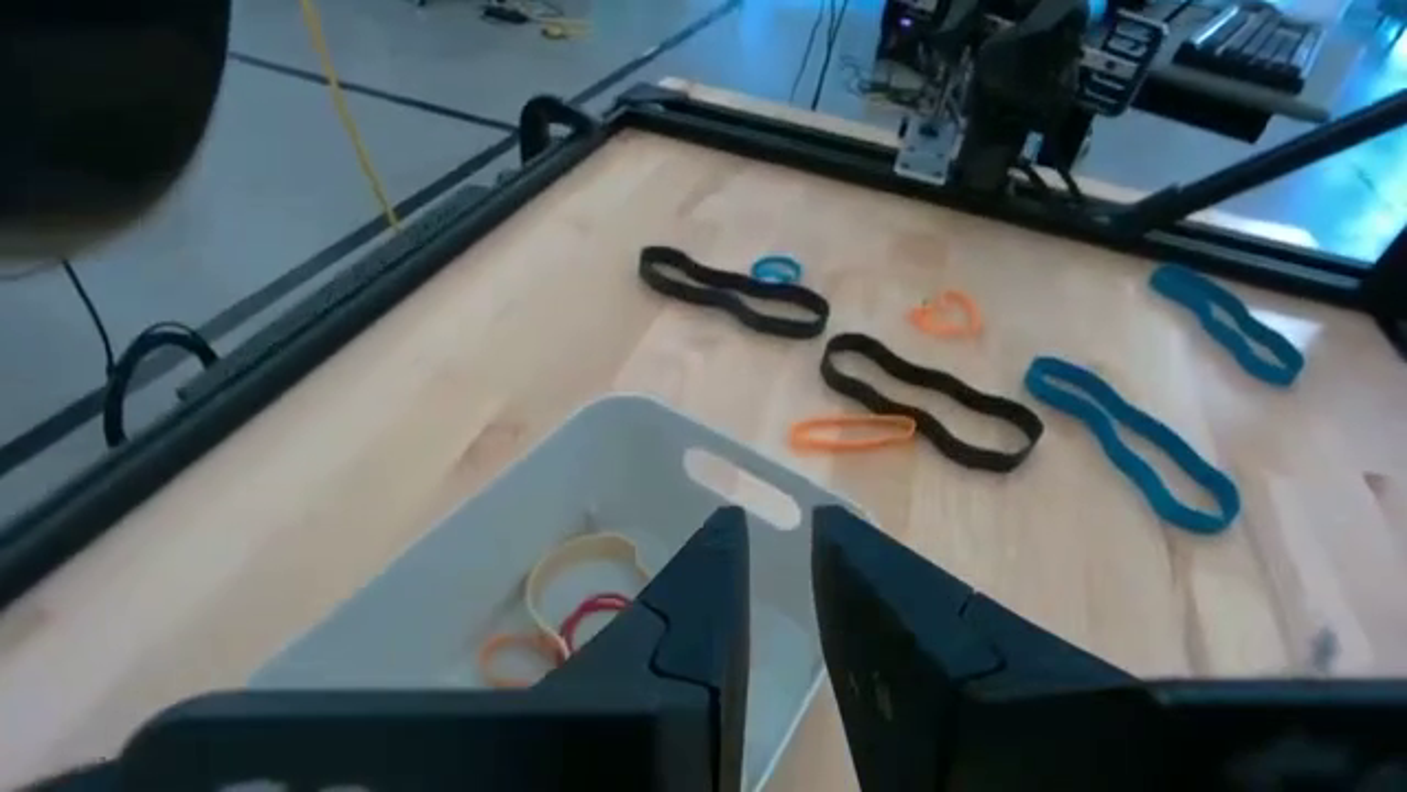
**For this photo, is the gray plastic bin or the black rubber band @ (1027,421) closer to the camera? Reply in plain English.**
Looking at the gray plastic bin and the black rubber band @ (1027,421), the camera sits closer to the gray plastic bin.

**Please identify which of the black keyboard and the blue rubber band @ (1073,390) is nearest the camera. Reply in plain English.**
In the comparison between the black keyboard and the blue rubber band @ (1073,390), the closer to the camera is the blue rubber band.

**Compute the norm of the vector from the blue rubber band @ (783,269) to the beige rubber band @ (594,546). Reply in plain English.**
The real-world distance between the blue rubber band @ (783,269) and the beige rubber band @ (594,546) is approximately 0.298 m.

